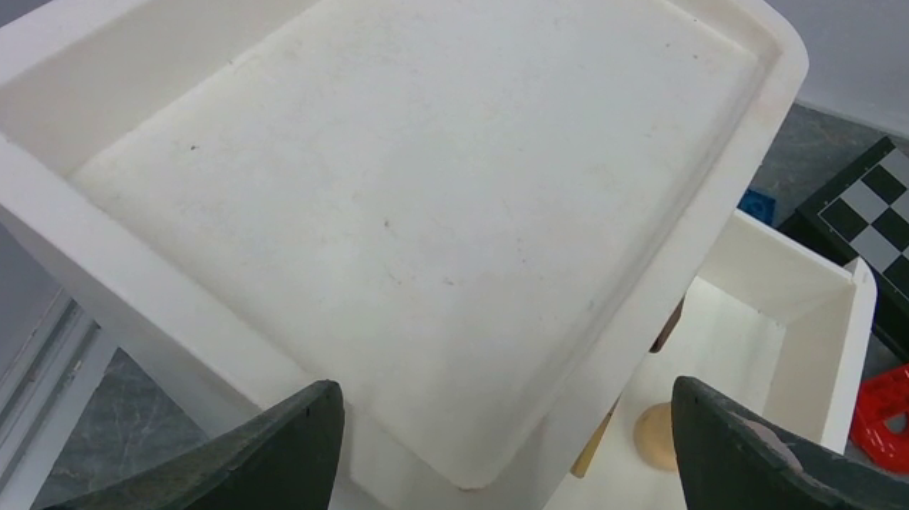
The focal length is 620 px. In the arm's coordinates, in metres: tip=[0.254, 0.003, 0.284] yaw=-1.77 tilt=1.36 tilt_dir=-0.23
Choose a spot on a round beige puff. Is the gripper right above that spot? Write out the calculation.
Round beige puff: pixel (651, 429)
Where the gripper would land: (483, 436)
Offset right in the image: about 0.112 m
Offset up in the image: about 0.048 m
Image right, in the arm's axes = (cos(yaw), sin(yaw)) = (cos(-1.77), sin(-1.77)) = (-0.198, -0.980)
Image up, in the arm's axes = (-sin(yaw), cos(yaw)) = (0.980, -0.198)
Move = offset right * image right + offset up * image up = 0.112 * (-0.198, -0.980) + 0.048 * (0.980, -0.198) = (0.025, -0.119) m
Goal = tip + move = (0.254, 0.003) + (0.025, -0.119) = (0.279, -0.116) m
Distance to move = sqrt(0.025^2 + (-0.119)^2) = 0.122 m
Lined up (within 0.02 m)? 0.122 >= 0.02, so no
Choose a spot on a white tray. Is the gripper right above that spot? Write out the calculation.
White tray: pixel (768, 339)
Where the gripper would land: (483, 436)
Offset right in the image: about 0.209 m
Offset up in the image: about 0.120 m
Image right, in the arm's axes = (cos(yaw), sin(yaw)) = (cos(-1.77), sin(-1.77)) = (-0.198, -0.980)
Image up, in the arm's axes = (-sin(yaw), cos(yaw)) = (0.980, -0.198)
Move = offset right * image right + offset up * image up = 0.209 * (-0.198, -0.980) + 0.120 * (0.980, -0.198) = (0.076, -0.229) m
Goal = tip + move = (0.254, 0.003) + (0.076, -0.229) = (0.330, -0.226) m
Distance to move = sqrt(0.076^2 + (-0.229)^2) = 0.241 m
Lined up (within 0.02 m)? 0.241 >= 0.02, so no
